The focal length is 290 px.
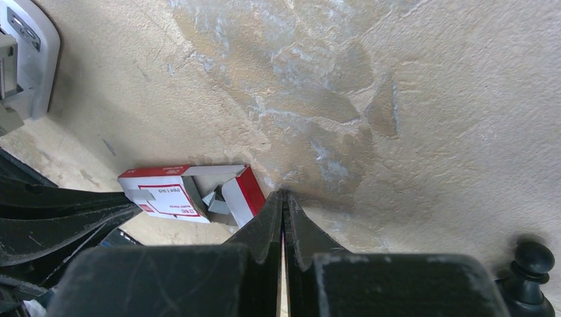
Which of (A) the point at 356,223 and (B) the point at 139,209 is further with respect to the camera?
(B) the point at 139,209

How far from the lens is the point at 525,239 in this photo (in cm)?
10.5

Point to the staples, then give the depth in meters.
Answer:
(213, 201), 0.165 meters

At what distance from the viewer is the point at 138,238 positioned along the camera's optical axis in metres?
0.30

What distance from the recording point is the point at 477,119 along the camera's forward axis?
88 millimetres

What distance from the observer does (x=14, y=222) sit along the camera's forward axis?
130mm

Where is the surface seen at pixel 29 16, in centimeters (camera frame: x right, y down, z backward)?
(-12.7, -7.2, -14.1)

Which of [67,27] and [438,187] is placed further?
[67,27]

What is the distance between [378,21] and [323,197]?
0.264 ft

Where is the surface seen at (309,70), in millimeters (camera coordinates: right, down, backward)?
(8, -33, -103)

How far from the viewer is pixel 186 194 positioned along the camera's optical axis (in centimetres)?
16.8

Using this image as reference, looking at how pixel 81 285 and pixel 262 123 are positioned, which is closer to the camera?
pixel 81 285

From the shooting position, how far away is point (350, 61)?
3.72 inches

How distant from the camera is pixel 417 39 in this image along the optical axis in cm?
8.2

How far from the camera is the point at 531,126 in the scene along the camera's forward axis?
0.08 m

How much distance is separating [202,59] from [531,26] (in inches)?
4.29

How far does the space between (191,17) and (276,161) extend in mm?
70

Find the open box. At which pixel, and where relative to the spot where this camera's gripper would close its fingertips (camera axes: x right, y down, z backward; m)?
[169, 191], offset (-0.069, -0.008, -0.027)

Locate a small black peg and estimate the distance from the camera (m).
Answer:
[532,257], 0.100 m

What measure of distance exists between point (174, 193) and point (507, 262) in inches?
6.63
